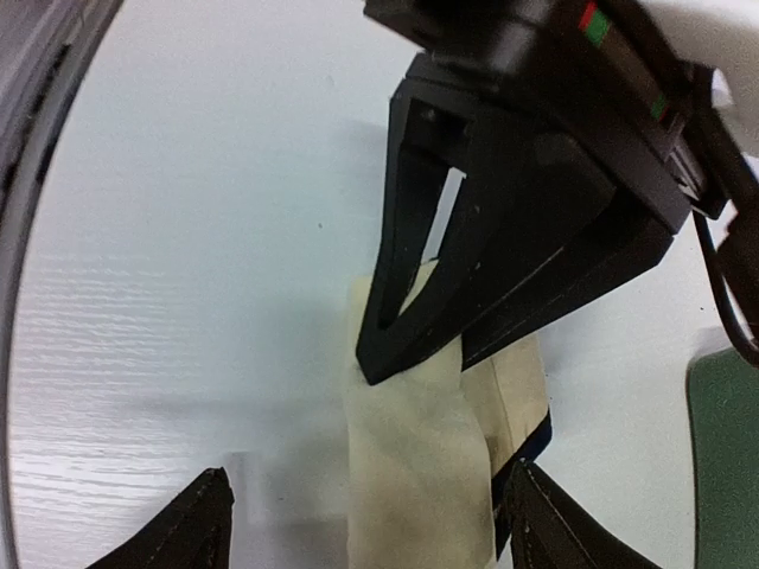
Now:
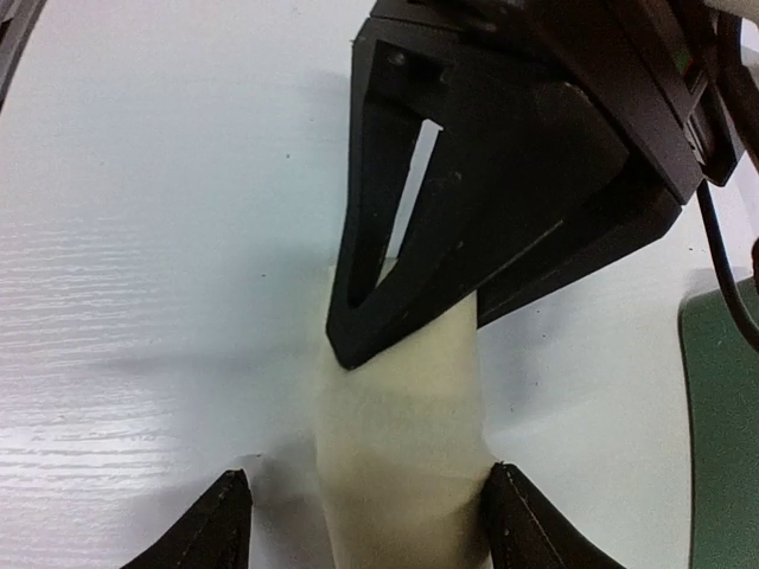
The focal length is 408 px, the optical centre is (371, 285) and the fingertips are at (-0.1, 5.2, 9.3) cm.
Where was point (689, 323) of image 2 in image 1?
[697, 381]
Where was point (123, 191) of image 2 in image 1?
[168, 250]
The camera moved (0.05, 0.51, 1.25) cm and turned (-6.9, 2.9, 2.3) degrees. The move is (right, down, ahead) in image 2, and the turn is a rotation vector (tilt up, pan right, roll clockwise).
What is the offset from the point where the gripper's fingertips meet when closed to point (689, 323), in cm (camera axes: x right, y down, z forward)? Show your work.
In image 1: (697, 381)
Lens distortion: too large to triangulate
Depth by eye ≈ 19.8 cm
Right of the camera ≈ 19.6 cm
Down from the camera ≈ 2.3 cm
From the fingertips = (right, down, depth) − fingertips = (19.6, 2.3, 19.8) − (-0.1, 5.2, 9.3) = (19.7, -2.9, 10.5) cm
Between the fingers? no
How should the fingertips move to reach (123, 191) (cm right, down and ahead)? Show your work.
In image 1: (168, 250)
Lens distortion: too large to triangulate
Depth by eye ≈ 10.4 cm
Right of the camera ≈ -7.3 cm
Down from the camera ≈ -2.8 cm
From the fingertips = (right, down, depth) − fingertips = (-7.3, -2.8, 10.4) − (-0.1, 5.2, 9.3) = (-7.2, -8.0, 1.1) cm
Between the fingers? no
